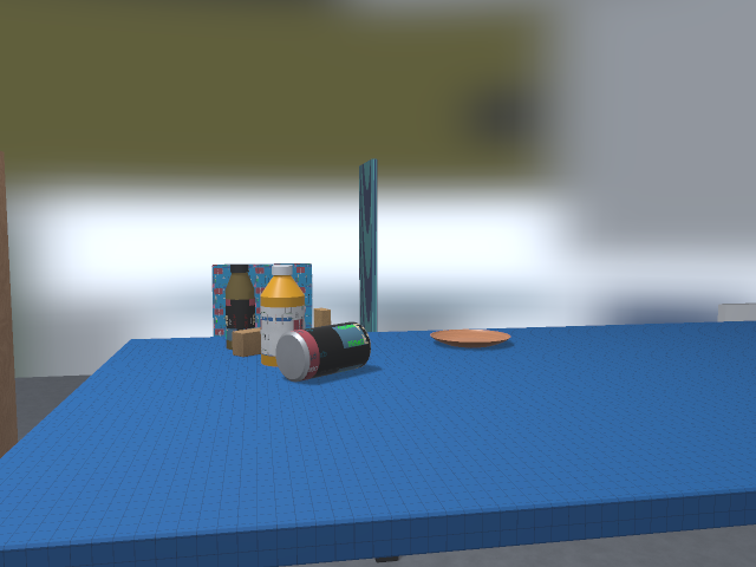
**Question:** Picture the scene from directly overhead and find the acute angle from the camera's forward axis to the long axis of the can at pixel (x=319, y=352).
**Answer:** 42 degrees

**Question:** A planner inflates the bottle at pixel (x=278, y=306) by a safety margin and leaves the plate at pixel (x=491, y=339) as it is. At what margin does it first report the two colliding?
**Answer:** 23.4 cm

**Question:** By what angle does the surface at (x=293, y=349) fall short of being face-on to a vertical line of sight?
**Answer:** 90 degrees

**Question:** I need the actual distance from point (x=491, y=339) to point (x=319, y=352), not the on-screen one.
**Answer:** 41.6 cm

